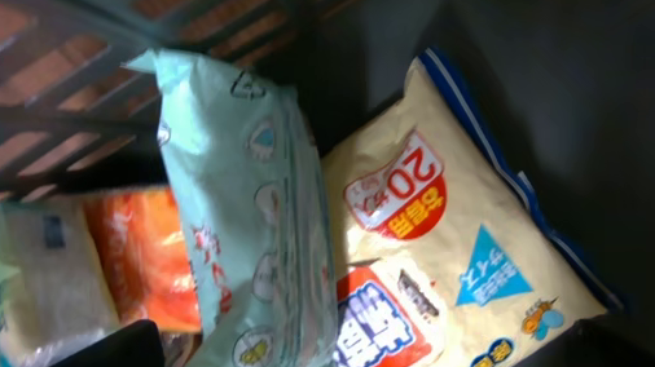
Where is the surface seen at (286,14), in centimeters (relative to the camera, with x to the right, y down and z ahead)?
(-1.3, -5.4, 13.8)

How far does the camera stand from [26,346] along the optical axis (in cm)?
12.1

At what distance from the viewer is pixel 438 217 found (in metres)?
0.153

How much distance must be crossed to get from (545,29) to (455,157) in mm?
76

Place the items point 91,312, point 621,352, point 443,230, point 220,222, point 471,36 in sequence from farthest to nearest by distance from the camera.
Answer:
point 471,36, point 443,230, point 91,312, point 220,222, point 621,352

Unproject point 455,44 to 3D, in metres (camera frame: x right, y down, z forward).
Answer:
(0.054, -0.059, 0.176)

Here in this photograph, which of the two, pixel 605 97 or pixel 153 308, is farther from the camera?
pixel 605 97

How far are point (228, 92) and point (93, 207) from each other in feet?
0.255

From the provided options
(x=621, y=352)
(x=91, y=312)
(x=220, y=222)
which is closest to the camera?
(x=621, y=352)

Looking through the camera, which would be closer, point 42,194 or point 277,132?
point 277,132

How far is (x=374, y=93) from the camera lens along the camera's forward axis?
18.1 centimetres

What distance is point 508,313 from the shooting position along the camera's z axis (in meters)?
0.156

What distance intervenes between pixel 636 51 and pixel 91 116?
8.46 inches

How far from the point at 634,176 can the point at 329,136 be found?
14.5cm

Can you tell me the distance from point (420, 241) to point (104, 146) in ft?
0.392

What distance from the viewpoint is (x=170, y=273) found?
147 mm

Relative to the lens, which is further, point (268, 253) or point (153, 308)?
point (153, 308)

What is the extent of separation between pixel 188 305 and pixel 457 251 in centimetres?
9.8

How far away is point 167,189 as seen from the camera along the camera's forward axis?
148 millimetres

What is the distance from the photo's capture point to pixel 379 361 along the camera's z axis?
16.3cm

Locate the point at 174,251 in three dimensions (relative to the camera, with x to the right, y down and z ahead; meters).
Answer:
(-0.052, 0.023, 0.146)

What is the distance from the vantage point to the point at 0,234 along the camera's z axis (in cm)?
13.3

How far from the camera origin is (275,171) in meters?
0.116
